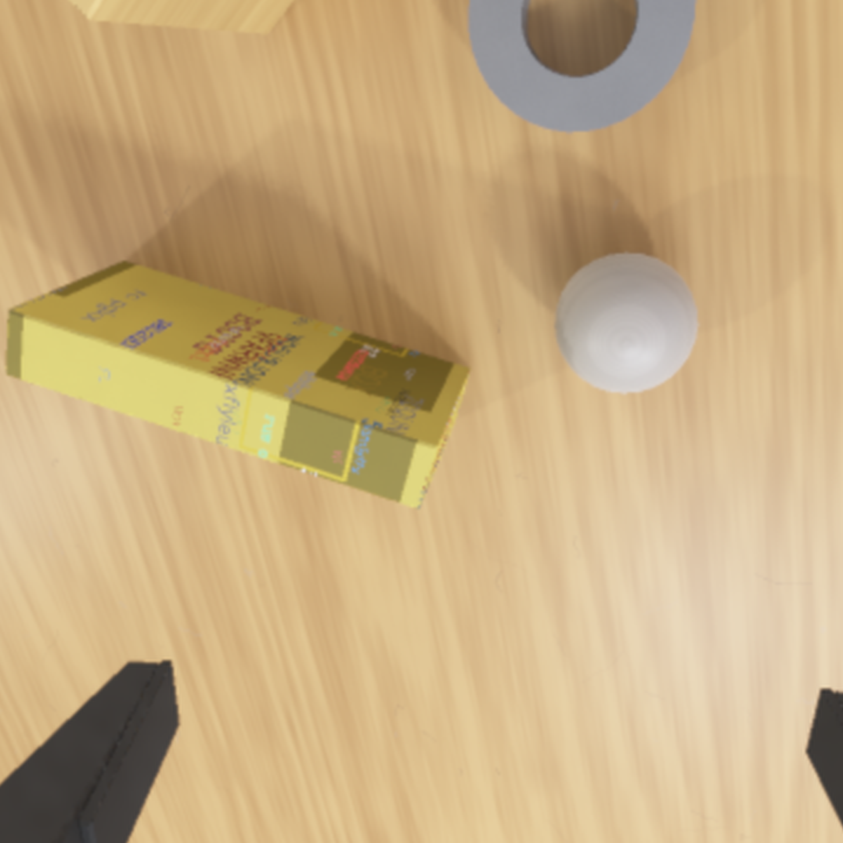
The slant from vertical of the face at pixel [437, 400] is 0 deg.
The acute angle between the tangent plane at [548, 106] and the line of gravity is 90 deg.
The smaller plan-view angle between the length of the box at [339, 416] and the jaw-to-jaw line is 13 deg.
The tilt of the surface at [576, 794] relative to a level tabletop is 0 deg.
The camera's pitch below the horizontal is 63 deg.
